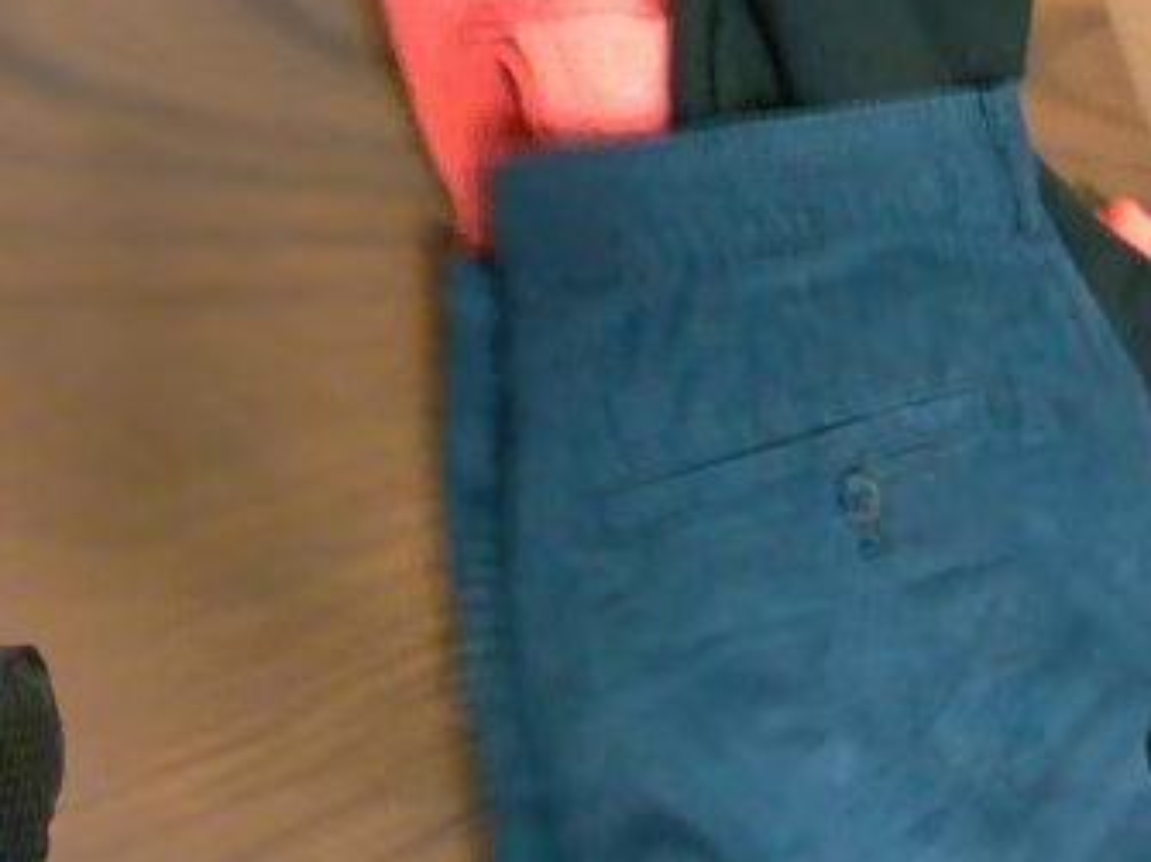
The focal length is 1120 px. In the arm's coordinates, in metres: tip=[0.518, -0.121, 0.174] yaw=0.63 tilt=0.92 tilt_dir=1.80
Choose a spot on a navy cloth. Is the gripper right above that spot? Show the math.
Navy cloth: pixel (836, 575)
Where the gripper would land: (220, 766)
Gap right in the image ≈ 0.152 m
Gap up in the image ≈ 0.052 m
Image right, in the arm's axes = (cos(yaw), sin(yaw)) = (cos(0.63), sin(0.63)) = (0.808, 0.589)
Image up, in the arm's axes = (-sin(yaw), cos(yaw)) = (-0.589, 0.808)
Move = gap right × image right + gap up × image up = 0.152 × (0.808, 0.589) + 0.052 × (-0.589, 0.808) = (0.092, 0.132) m
Goal = tip + move = (0.518, -0.121) + (0.092, 0.132) = (0.610, 0.011) m
Length of the move = √(0.092² + 0.132²) = 0.161 m
Lined up (within 0.02 m)? 0.161 ≥ 0.02, so no
